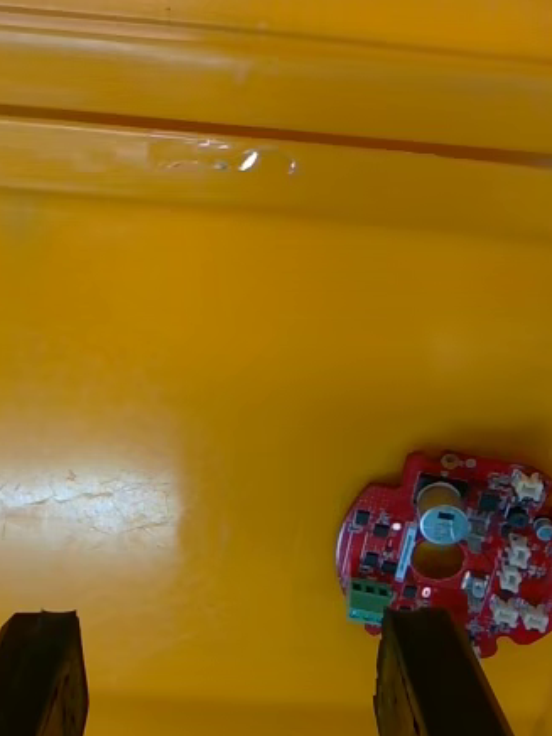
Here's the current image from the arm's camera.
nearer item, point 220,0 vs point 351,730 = Point 220,0
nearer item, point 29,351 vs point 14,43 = Point 14,43
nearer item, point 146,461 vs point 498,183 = Point 498,183
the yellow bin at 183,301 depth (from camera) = 22 cm
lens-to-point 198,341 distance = 22 cm
